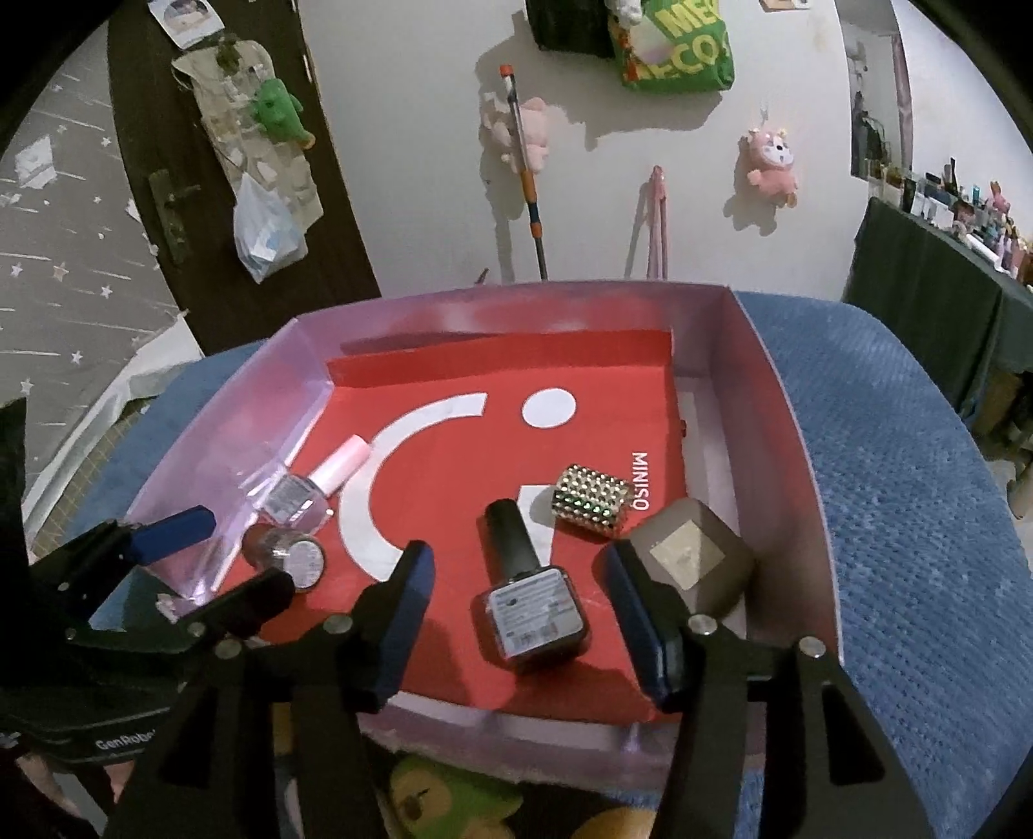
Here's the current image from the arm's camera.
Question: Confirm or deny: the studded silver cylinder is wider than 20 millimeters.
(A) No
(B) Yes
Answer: (B)

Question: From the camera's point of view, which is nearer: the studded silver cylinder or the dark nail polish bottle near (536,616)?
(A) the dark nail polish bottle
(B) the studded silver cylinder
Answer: (A)

